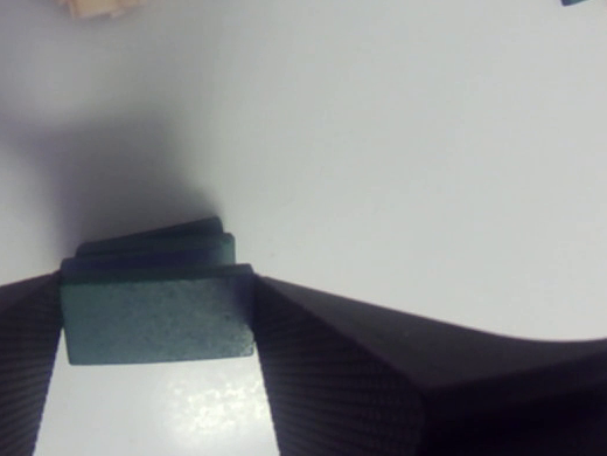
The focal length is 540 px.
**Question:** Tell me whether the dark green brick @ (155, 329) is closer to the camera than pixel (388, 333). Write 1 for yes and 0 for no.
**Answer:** 0

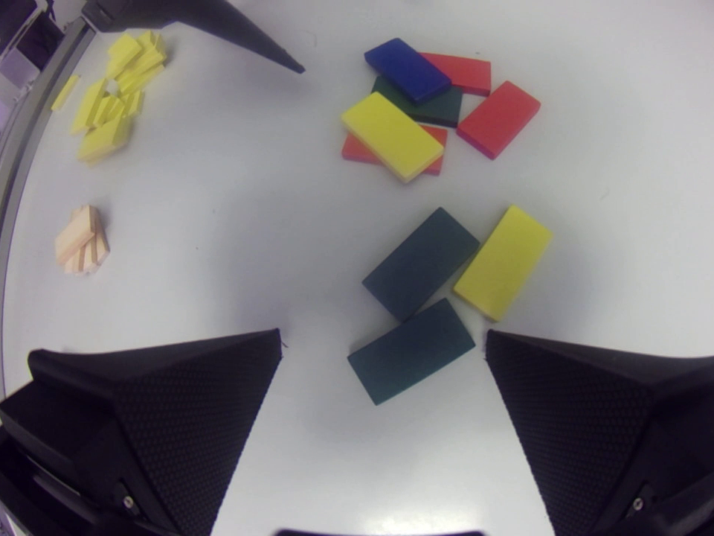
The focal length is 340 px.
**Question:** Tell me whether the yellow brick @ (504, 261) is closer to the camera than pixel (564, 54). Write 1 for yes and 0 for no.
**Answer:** 1

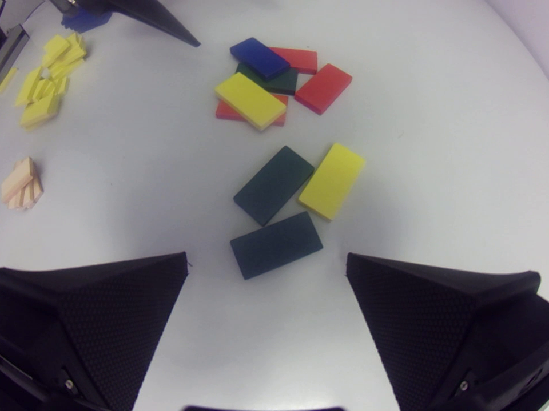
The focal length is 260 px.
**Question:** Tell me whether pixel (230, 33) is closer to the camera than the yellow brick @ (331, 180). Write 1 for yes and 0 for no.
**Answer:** 0

